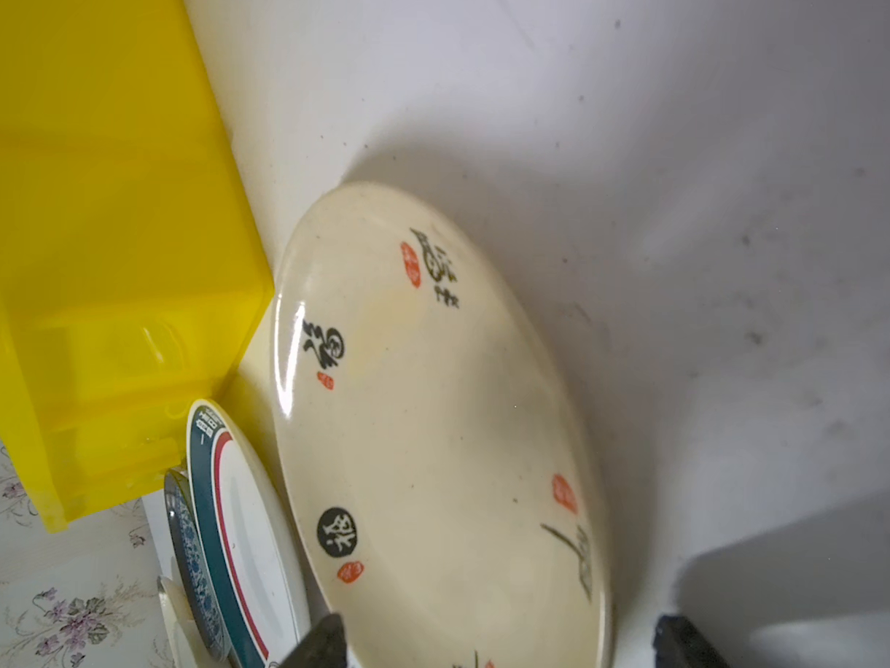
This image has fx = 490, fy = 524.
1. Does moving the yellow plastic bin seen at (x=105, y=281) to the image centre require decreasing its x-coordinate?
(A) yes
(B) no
(B)
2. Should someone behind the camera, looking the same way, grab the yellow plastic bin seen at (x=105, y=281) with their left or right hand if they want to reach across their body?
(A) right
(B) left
(A)
